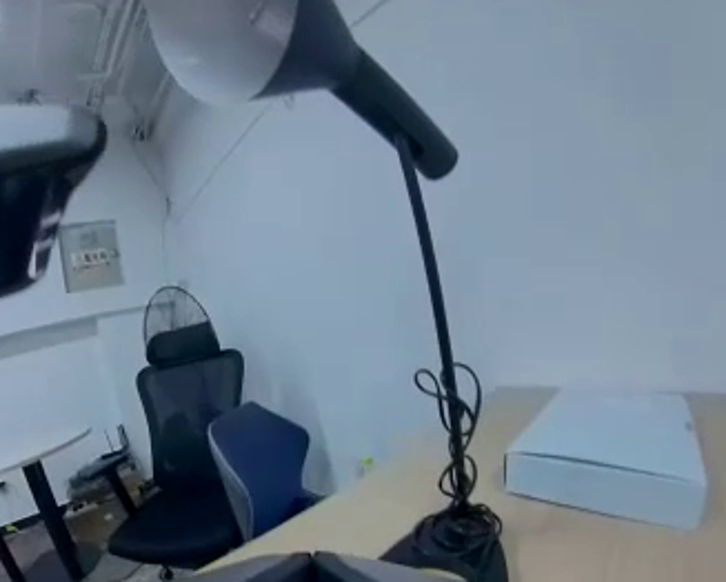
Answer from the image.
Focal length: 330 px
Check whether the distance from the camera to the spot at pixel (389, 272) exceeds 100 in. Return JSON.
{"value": false}

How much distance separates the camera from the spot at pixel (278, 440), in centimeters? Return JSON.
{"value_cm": 94.9}

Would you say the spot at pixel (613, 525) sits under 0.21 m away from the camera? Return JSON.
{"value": false}

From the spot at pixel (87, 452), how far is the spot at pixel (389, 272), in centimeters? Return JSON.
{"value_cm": 247.2}

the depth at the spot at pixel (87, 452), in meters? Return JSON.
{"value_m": 1.777}

